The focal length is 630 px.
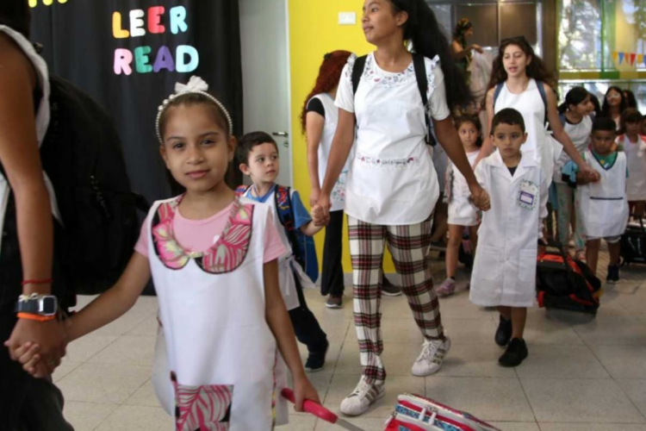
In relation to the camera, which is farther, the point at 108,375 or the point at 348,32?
the point at 348,32

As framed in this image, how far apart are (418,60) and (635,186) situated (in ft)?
11.7

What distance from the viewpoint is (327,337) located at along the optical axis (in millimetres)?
3424

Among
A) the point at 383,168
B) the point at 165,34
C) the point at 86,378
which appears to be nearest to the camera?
the point at 383,168

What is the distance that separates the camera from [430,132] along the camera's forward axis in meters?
2.58

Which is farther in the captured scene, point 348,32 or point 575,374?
point 348,32

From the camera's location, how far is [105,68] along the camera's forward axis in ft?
15.1

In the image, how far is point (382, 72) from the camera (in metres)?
2.49

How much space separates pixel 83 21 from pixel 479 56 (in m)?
3.41

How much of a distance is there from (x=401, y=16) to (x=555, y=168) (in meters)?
2.36

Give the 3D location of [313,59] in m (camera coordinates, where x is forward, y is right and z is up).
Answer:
(4.57, -0.07, 1.13)

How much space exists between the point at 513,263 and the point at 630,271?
101 inches

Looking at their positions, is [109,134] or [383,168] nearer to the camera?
[109,134]

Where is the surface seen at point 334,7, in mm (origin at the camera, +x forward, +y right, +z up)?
(4516, 83, 1480)

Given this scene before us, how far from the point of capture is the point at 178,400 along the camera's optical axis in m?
1.37

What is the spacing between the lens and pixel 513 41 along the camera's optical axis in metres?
3.65

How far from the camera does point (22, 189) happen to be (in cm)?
117

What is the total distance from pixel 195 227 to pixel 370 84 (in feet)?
4.31

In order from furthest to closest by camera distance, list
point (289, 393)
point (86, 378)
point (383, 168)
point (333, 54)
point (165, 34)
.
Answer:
point (165, 34) → point (333, 54) → point (86, 378) → point (383, 168) → point (289, 393)

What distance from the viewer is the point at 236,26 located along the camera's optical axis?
15.0 ft

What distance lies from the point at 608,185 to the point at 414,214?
92.9 inches

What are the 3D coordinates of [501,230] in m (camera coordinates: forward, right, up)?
(2.98, 0.84, -0.07)

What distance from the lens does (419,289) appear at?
2695mm
